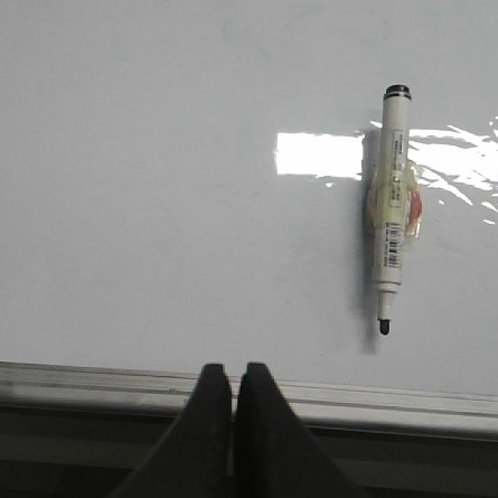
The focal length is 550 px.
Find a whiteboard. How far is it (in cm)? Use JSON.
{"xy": [121, 184], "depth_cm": 31.6}
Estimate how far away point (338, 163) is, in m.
0.324
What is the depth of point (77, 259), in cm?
30.2
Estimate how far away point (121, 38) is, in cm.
34.3
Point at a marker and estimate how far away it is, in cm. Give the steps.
Location: (393, 176)
Endpoints: (377, 318), (404, 85)
Span in pixels = √((404 - 377)² + (318 - 85)²) = 235 px
Actual span ≈ 12.9 cm
Distance from the camera = focal length · actual span / span in pixels = 550 · 12.9 / 235 = 30.2 cm
